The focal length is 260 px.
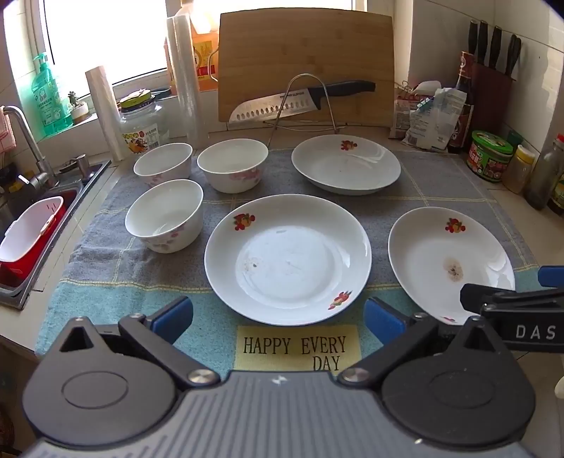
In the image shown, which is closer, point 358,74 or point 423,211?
point 423,211

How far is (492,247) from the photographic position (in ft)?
0.879

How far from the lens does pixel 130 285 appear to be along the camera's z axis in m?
0.286

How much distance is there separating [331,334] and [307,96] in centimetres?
41.3

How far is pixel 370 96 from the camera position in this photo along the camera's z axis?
44.0 centimetres

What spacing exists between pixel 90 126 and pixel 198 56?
0.359 meters

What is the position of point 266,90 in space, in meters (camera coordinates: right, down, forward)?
(-0.026, -0.283, 0.456)

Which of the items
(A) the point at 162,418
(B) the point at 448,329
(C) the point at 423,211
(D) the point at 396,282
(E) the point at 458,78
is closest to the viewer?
(A) the point at 162,418

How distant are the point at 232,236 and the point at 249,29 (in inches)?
16.57

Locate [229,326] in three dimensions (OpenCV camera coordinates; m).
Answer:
(-0.051, 0.092, 0.255)

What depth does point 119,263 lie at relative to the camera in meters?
0.310

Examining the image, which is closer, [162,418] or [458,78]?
[162,418]

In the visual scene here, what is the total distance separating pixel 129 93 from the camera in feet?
1.907

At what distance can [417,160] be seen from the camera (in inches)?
18.11

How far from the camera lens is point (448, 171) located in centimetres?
43.6

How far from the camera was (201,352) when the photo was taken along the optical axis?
23.5 cm

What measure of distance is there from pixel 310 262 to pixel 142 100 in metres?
0.463

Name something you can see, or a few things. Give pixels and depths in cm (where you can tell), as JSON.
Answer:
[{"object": "far-middle bowl", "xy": [233, 169]}, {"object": "cutting board", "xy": [305, 67], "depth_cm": 43.0}, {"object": "knife", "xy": [300, 100], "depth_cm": 45.2}, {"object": "sink", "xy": [72, 193], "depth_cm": 47.7}, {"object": "grey-blue cloth", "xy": [106, 254], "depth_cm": 32.4}]
